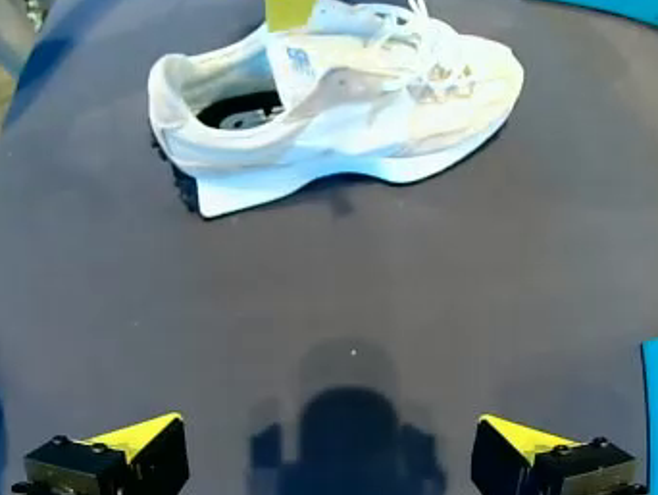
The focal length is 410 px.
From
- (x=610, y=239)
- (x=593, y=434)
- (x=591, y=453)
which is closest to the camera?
(x=591, y=453)

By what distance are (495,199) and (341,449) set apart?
0.729ft

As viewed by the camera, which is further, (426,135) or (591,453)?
(426,135)

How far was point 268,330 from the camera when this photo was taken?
0.919ft

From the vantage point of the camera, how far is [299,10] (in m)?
0.22

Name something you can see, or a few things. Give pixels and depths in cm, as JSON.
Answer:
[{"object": "white shoe", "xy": [362, 120], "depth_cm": 24.5}]

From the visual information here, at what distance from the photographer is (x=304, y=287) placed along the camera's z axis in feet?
0.95

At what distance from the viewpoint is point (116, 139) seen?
0.34 m

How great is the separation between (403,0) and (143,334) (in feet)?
1.36

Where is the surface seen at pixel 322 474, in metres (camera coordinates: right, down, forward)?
(-0.005, 0.155, 0.247)

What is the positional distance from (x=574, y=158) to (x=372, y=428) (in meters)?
0.29

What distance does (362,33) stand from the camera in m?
0.26

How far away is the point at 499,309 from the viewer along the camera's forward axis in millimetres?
277

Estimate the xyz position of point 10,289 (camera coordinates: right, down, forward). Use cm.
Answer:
(-30.6, 3.4, 30.0)

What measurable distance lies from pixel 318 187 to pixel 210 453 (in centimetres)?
21.5

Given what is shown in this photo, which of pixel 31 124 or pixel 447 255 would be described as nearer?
pixel 447 255

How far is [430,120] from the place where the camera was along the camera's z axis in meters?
0.27

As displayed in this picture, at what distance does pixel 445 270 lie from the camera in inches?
11.31
